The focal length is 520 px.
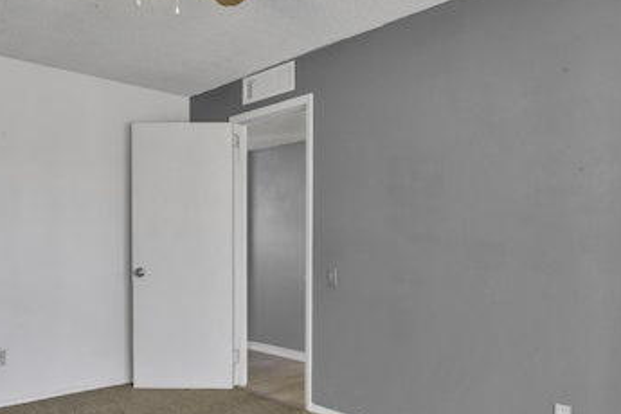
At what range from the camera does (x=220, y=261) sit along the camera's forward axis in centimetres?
413

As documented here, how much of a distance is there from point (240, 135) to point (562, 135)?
251 cm

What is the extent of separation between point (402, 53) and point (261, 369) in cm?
310

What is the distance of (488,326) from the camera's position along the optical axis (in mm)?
2667

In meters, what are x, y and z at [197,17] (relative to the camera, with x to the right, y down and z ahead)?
(-0.66, -1.08, 3.10)

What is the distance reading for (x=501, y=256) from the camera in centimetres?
266

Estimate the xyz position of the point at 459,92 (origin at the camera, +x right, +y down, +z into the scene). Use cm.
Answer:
(80, -61, 290)

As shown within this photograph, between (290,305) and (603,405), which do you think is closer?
(603,405)

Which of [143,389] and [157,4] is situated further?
[143,389]

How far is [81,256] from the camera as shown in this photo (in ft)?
13.3

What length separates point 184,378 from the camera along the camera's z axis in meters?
4.03

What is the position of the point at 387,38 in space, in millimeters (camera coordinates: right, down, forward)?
(463, -1002, 3261)

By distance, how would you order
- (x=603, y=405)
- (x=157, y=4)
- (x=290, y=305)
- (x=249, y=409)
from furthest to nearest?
(x=290, y=305) > (x=249, y=409) > (x=157, y=4) > (x=603, y=405)

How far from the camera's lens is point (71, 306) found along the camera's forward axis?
395cm

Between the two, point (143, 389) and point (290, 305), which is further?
point (290, 305)

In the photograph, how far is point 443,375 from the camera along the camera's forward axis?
2834 millimetres

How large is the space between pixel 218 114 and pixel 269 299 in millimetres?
2265

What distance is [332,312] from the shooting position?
11.3 feet

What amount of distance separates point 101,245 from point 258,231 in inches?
84.0

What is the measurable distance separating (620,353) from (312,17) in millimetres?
2361

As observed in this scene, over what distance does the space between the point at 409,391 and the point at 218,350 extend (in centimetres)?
170

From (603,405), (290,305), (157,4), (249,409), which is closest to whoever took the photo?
(603,405)

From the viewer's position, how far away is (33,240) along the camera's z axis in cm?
379
